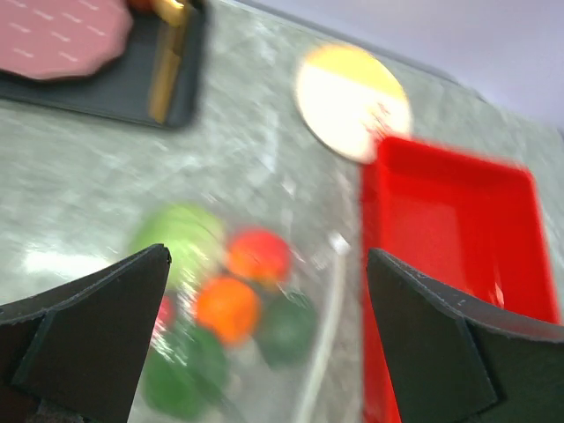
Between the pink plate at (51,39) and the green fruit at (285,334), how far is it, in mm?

The vector from the green fruit at (285,334) to the pink plate at (51,39) has a length of 450 millimetres.

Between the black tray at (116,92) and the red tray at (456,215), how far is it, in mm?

The vector from the red tray at (456,215) to the black tray at (116,92) has a length of 541 millimetres.

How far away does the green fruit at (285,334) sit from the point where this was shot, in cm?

From the viewpoint of this photo, the green fruit at (285,334) is 36.7 centimetres away.

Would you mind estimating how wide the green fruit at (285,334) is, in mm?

Measured across, the green fruit at (285,334) comes to 61 millimetres.

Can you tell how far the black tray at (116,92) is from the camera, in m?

In camera coordinates, the black tray at (116,92) has a depth of 0.436 metres.

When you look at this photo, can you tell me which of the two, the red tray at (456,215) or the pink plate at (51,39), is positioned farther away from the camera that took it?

Of the pair the red tray at (456,215) and the pink plate at (51,39), the one farther out is the red tray.

